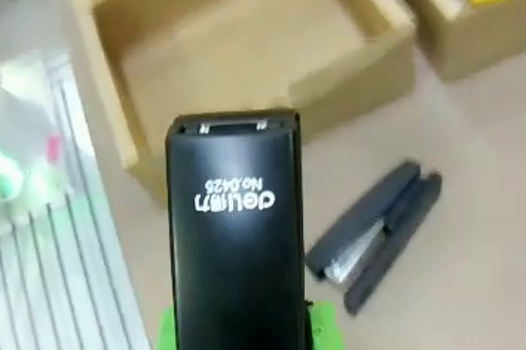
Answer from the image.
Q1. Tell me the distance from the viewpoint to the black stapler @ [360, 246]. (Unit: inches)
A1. 15.2 in

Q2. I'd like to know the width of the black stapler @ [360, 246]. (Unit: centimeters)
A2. 4.9 cm

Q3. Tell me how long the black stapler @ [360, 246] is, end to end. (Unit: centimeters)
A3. 10.7 cm

